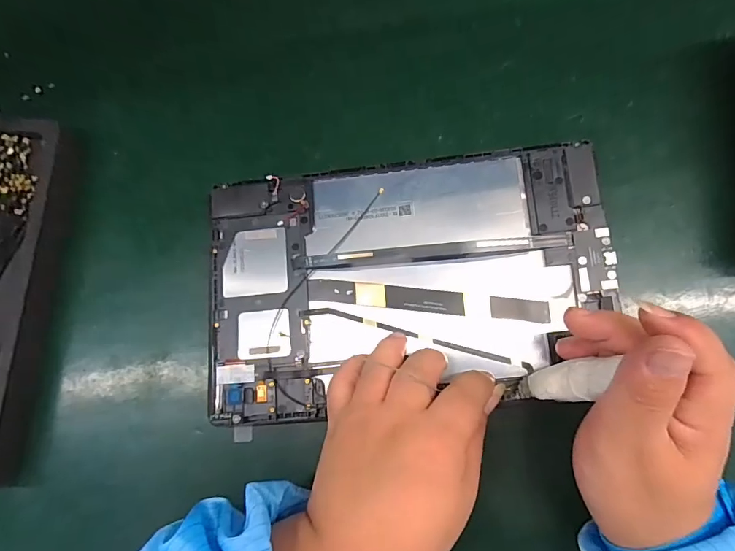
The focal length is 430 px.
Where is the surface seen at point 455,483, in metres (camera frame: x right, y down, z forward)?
(0.040, 0.093, 0.186)

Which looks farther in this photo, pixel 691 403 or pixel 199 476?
pixel 199 476

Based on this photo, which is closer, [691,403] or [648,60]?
[691,403]

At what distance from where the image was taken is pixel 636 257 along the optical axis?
0.262 metres

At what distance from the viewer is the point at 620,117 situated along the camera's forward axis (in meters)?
0.280

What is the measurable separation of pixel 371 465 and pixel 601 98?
27.5 centimetres

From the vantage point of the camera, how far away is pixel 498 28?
1.019ft

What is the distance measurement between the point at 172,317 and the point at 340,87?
0.205 metres

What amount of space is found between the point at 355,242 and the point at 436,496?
0.487 ft

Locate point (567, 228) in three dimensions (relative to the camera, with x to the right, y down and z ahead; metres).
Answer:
(0.119, -0.028, 0.247)

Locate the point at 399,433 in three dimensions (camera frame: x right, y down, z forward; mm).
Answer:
(15, 72, 193)

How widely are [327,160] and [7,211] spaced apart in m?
0.220

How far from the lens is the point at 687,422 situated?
156mm

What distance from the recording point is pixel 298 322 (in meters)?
0.266

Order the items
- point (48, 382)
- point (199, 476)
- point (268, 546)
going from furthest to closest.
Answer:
point (48, 382) > point (199, 476) > point (268, 546)

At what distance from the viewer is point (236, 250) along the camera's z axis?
0.283m

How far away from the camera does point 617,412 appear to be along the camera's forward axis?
162 millimetres

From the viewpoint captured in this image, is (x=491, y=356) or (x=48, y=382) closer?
(x=491, y=356)

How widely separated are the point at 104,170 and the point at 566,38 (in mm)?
339

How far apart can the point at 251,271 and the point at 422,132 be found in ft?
0.494

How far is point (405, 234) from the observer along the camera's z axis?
10.45 inches

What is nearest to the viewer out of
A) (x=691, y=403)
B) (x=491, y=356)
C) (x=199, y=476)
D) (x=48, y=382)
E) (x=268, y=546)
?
(x=691, y=403)

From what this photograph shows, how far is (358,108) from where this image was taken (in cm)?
32.3
